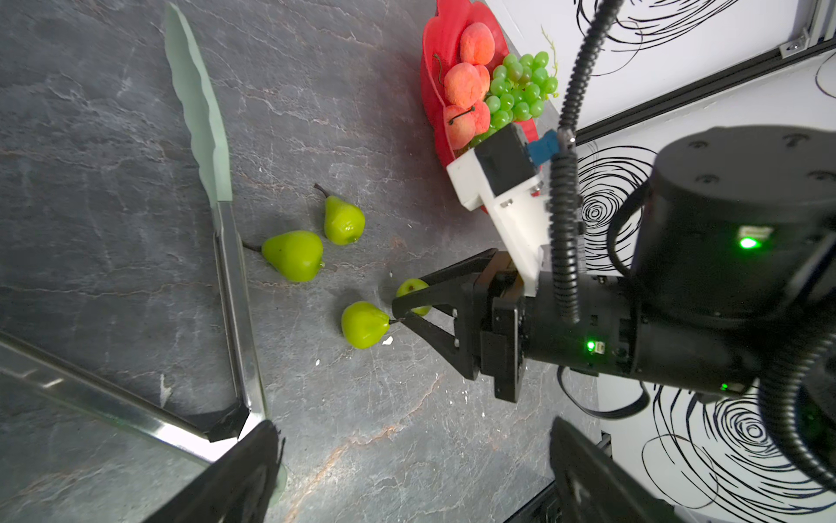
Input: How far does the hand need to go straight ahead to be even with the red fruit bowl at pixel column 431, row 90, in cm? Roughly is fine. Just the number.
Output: 25
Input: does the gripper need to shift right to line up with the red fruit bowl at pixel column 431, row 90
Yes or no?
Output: Yes.
